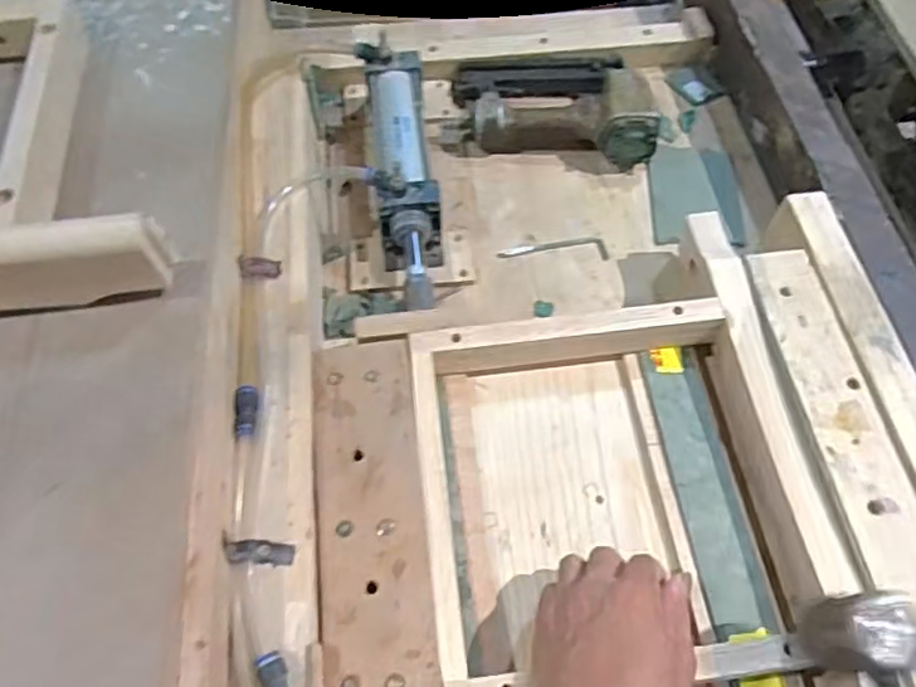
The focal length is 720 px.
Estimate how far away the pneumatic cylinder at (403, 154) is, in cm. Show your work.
Endpoints: (384, 35), (421, 309)
Actual span: about 27.6 cm
Span in the image = sqrt((421 - 384)^2 + (309 - 35)^2) = 276 px
Distance from the camera = focal length * actual span / span in the image = 720 * 27.6 / 276 = 72.0 cm
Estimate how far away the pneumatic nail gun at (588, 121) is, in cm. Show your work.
Endpoints: (456, 127), (661, 127)
Actual span: about 22.8 cm
Span in the image = 661 - 456 = 205 px
Distance from the camera = focal length * actual span / span in the image = 720 * 22.8 / 205 = 80.1 cm
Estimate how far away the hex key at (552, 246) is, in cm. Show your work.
Endpoints: (497, 253), (609, 255)
Actual span: about 11.4 cm
Span in the image = sqrt((609 - 497)^2 + (255 - 253)^2) = 112 px
Distance from the camera = focal length * actual span / span in the image = 720 * 11.4 / 112 = 73.3 cm
